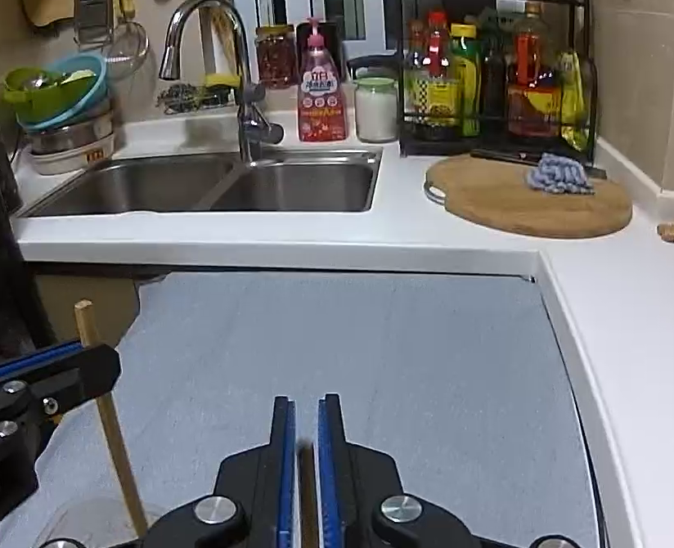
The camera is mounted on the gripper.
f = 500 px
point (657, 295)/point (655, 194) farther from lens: Point (655, 194).
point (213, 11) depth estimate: 103.1 cm.
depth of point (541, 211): 68.5 cm.
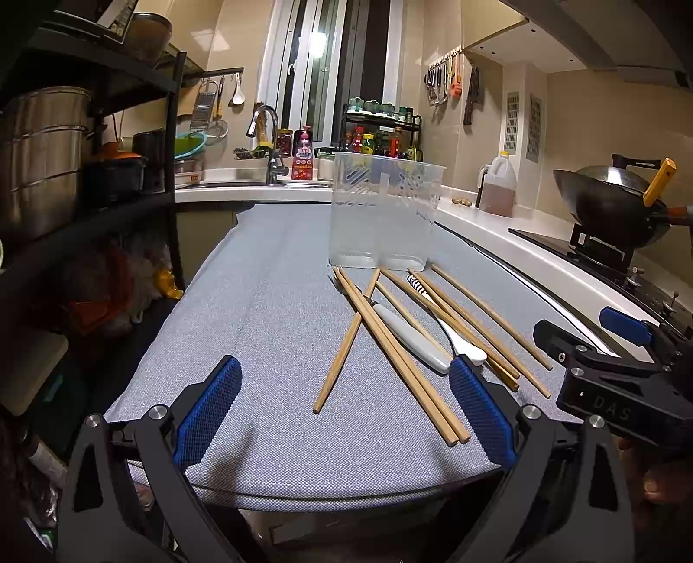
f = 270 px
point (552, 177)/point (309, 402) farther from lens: Point (552, 177).
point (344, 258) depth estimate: 36.8 cm.
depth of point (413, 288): 32.4 cm.
